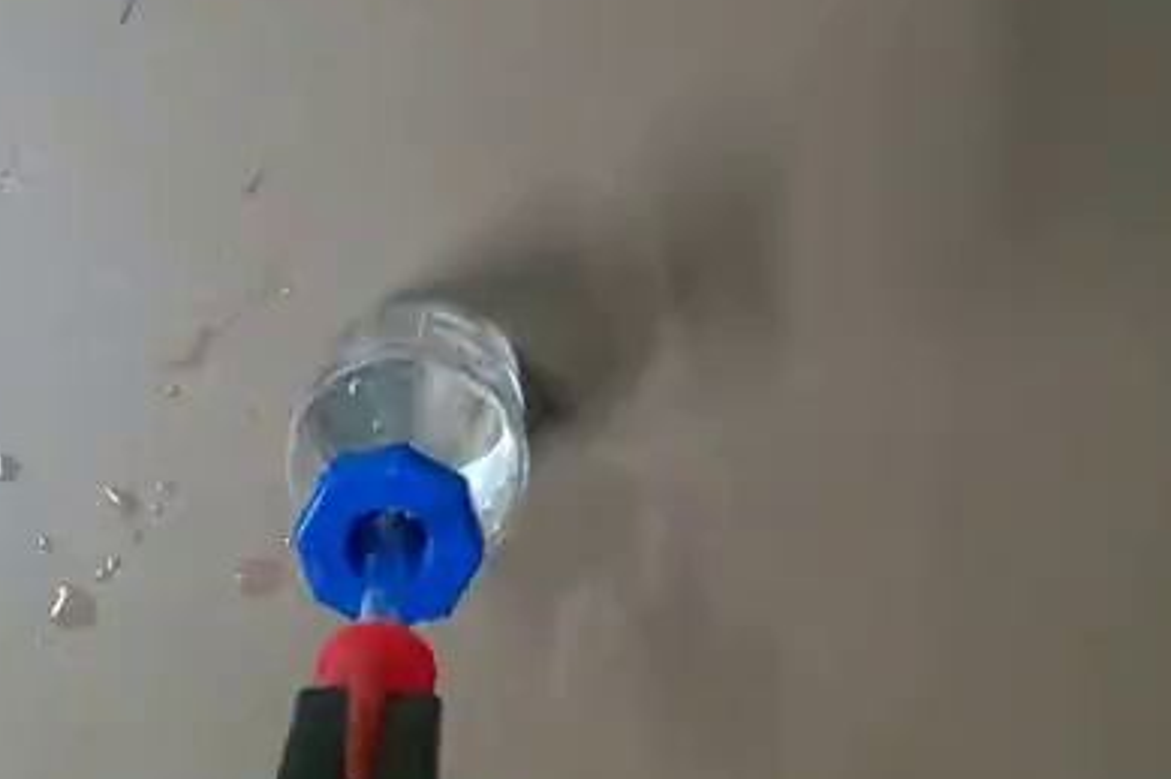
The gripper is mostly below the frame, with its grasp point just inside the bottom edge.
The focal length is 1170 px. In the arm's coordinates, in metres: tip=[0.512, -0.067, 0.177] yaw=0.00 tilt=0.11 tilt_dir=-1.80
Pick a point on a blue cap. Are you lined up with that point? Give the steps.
Blue cap: pixel (380, 533)
Going straight down, the gripper lands at: (403, 539)
Offset right in the picture ≈ -0.005 m
Offset up in the picture ≈ 0.000 m
Picture right, in the arm's axes = (cos(yaw), sin(yaw)) = (cos(0.00), sin(0.00)) = (1.000, 0.000)
Picture up, in the arm's axes = (-sin(yaw), cos(yaw)) = (0.000, 1.000)
Move = offset right × picture right + offset up × picture up = -0.005 × (1.000, 0.000) + 0.000 × (0.000, 1.000) = (-0.005, 0.000) m
Goal = tip + move = (0.512, -0.067) + (-0.005, 0.000) = (0.507, -0.067) m
Distance to move = √((-0.005)² + 0.000²) = 0.005 m
Lined up (within 0.02 m)? 0.005 < 0.02, so yes
